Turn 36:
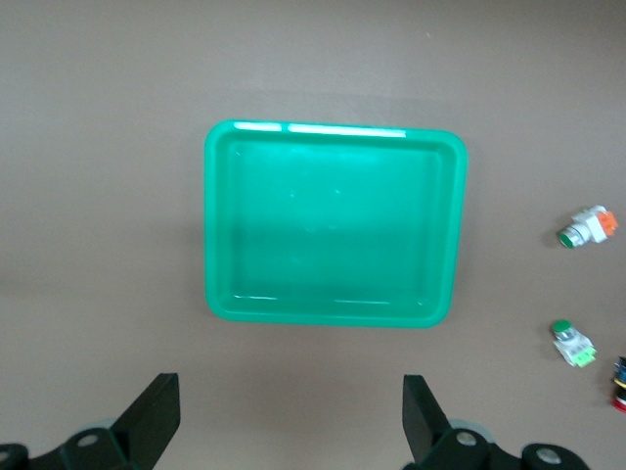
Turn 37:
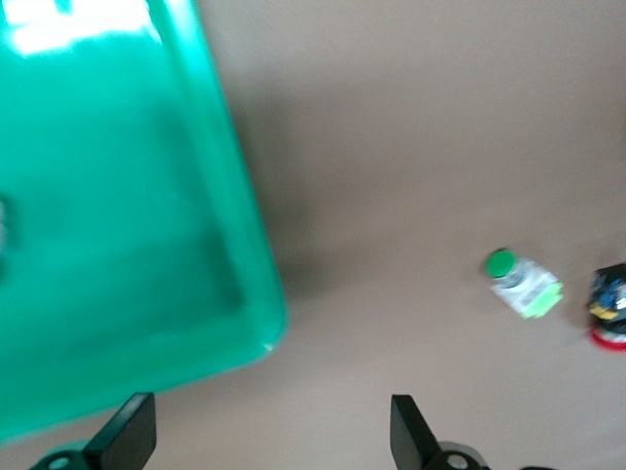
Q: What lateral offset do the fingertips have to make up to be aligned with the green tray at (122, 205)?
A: Left 102 millimeters.
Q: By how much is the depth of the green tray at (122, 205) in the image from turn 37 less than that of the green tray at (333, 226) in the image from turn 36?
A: 272 millimeters.
